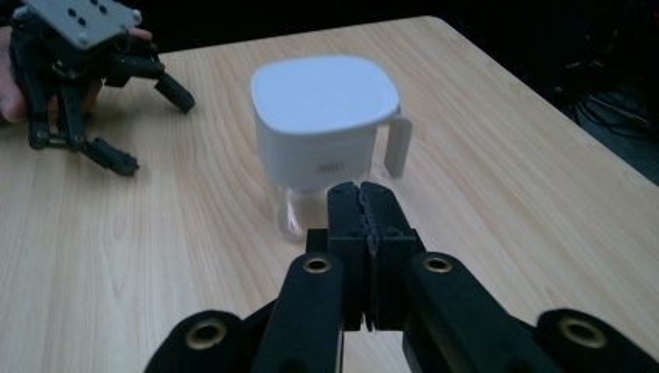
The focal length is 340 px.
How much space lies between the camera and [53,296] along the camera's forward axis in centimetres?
23.3

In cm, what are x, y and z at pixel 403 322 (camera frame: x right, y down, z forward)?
(1.7, 3.2, 7.8)

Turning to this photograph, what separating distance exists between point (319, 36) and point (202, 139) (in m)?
0.24

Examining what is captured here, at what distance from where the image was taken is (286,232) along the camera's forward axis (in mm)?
274

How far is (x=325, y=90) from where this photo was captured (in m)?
0.21

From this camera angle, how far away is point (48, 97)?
0.27m

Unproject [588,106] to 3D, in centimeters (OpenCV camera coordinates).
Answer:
(117.3, -36.0, 151.5)

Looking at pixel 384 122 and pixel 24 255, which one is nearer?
pixel 384 122

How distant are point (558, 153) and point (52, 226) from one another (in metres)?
0.48

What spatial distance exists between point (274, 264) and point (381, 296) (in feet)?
0.63

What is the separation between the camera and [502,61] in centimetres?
153.5

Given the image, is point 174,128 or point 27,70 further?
point 174,128

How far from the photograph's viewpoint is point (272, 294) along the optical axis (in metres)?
0.24

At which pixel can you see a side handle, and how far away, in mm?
(397, 143), 261 mm

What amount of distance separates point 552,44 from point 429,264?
1657 millimetres

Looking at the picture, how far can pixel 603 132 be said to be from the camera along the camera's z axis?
55.51 inches

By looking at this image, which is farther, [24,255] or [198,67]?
[198,67]

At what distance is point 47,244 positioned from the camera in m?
0.26
